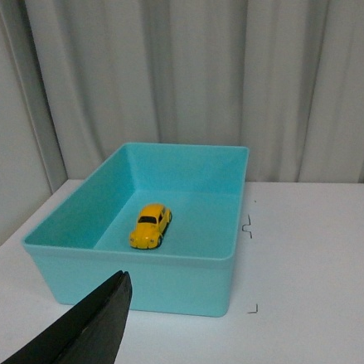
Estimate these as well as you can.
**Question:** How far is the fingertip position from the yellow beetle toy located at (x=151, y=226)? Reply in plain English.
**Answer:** The separation between the fingertips and the yellow beetle toy located at (x=151, y=226) measures 40.8 centimeters.

